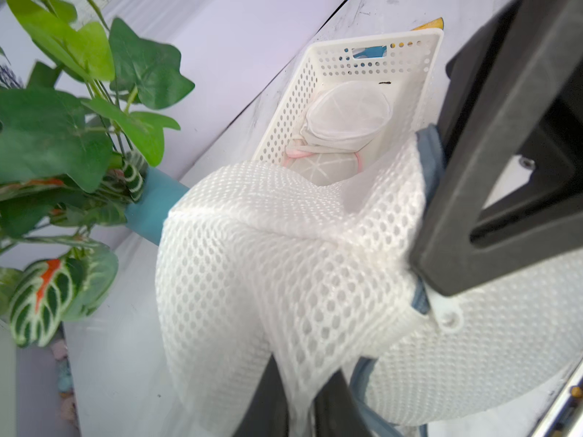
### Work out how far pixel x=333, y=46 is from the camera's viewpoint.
I'd estimate 19.2 inches.

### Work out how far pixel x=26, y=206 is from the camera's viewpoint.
I'd estimate 6.9 inches.

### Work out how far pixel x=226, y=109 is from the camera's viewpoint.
I'd estimate 24.2 inches.

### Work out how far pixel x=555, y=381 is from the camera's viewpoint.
I'd estimate 9.6 inches.

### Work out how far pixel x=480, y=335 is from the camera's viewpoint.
I'd estimate 3.4 inches.

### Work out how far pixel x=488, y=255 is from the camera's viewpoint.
I'd estimate 2.6 inches.

